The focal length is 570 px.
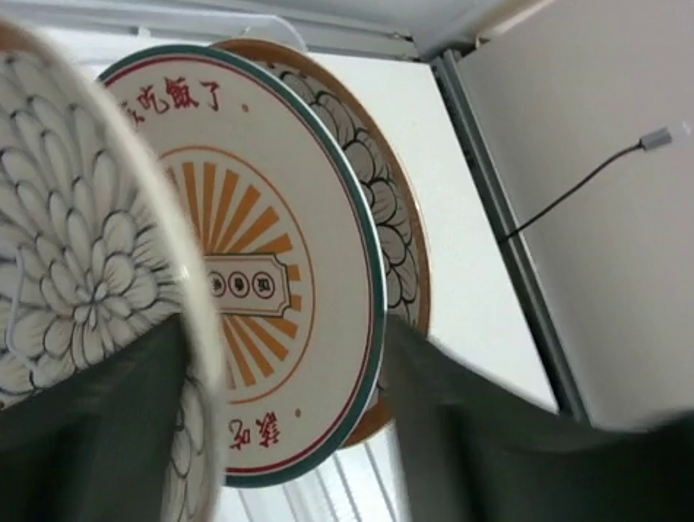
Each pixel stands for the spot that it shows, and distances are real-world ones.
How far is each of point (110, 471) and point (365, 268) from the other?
134mm

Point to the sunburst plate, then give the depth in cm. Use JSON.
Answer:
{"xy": [275, 256], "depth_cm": 23.9}

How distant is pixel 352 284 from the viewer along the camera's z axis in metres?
0.216

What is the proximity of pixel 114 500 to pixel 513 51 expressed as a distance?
89.1 cm

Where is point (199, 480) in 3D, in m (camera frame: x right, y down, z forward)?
(-0.038, 0.056, 0.143)

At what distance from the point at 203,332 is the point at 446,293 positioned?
0.483m

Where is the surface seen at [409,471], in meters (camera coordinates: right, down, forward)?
(0.012, 0.041, 0.114)

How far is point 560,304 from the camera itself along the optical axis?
891 millimetres

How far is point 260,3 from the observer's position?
0.540 m

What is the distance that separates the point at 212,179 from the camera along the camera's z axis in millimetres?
247

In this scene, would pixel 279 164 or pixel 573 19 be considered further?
pixel 573 19

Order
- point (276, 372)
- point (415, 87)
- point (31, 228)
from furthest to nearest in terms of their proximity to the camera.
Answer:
1. point (415, 87)
2. point (276, 372)
3. point (31, 228)

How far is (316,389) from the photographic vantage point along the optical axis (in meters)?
0.234

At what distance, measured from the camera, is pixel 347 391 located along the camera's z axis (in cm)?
22.5

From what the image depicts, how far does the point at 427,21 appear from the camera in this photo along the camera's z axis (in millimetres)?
793

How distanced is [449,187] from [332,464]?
14.14 inches

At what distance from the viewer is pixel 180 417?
0.137 meters

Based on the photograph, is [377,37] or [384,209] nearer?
[384,209]
